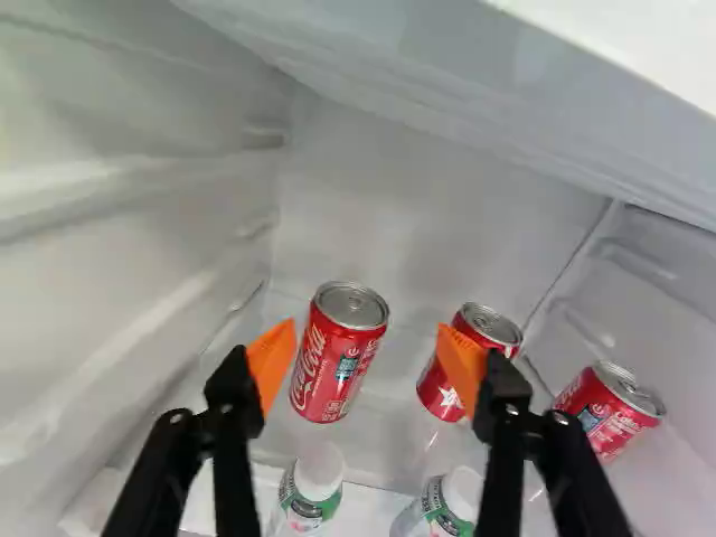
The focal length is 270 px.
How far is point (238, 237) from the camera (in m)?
0.23
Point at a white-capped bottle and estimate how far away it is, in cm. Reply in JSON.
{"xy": [311, 483], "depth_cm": 21.0}
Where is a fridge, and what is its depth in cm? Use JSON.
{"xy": [213, 157], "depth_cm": 16.6}
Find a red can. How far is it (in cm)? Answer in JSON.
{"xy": [347, 324], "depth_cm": 17.1}
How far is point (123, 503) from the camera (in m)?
0.08
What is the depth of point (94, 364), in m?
0.12
